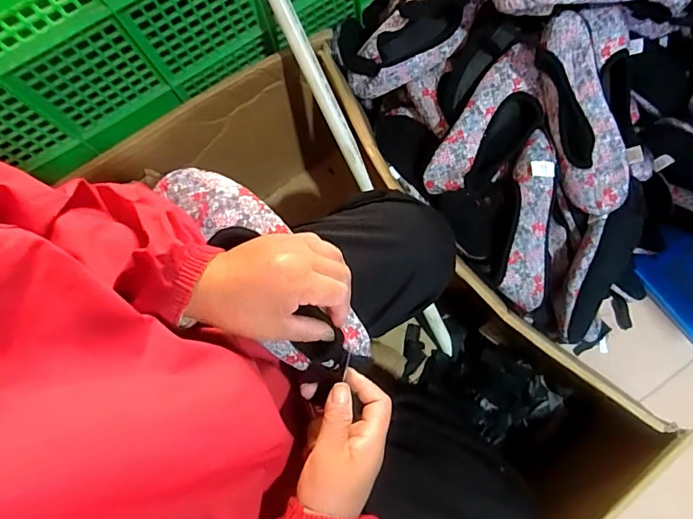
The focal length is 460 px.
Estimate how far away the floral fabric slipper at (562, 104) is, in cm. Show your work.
Opposite edges: (560, 12), (607, 215)
Actual size across the line of sight ≈ 27.3 cm
Size in pixels = √((607 - 560)² + (215 - 12)²) = 208 px
Depth = focal length × actual size / size in pixels = 460 × 27.3 / 208 = 60.4 cm
